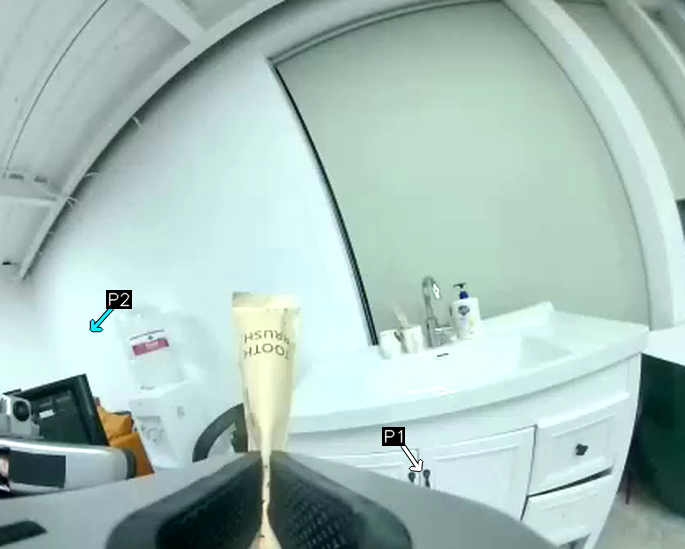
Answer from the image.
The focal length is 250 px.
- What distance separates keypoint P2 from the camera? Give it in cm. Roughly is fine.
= 137
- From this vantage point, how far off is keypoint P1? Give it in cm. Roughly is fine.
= 50
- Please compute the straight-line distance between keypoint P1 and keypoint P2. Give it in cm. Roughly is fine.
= 243
